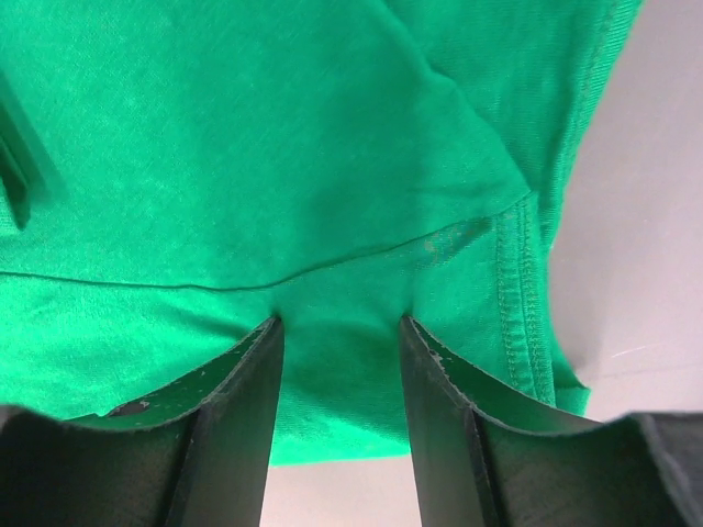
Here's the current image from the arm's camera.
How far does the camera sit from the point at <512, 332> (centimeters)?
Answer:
14.5 centimeters.
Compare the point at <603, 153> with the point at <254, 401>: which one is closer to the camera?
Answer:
The point at <254, 401>.
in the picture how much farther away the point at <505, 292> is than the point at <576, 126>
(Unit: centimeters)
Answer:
2.3 centimeters.
